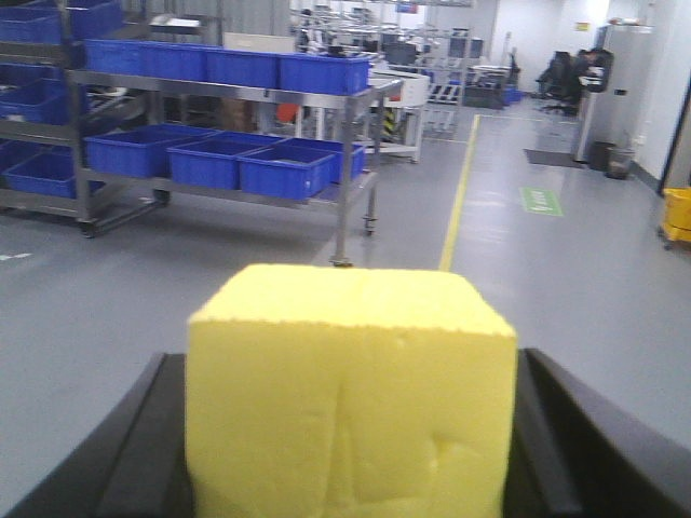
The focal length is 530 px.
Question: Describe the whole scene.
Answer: A blurry yellow object fills the bottom centre of the view, with dark gripper parts on either side of it. Beyond it is a large indoor space with a smooth grey floor, a yellow line on the ground and metal racks of blue bins on the left. More equipment stands in the background near pale walls.

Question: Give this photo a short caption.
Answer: Gripper view of an indoor workspace

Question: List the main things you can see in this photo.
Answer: A yellow block-like object, dark gripper parts, metal racks with blue bins, a grey floor and a yellow floor line are in view.

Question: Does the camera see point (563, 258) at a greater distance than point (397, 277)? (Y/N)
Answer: Y

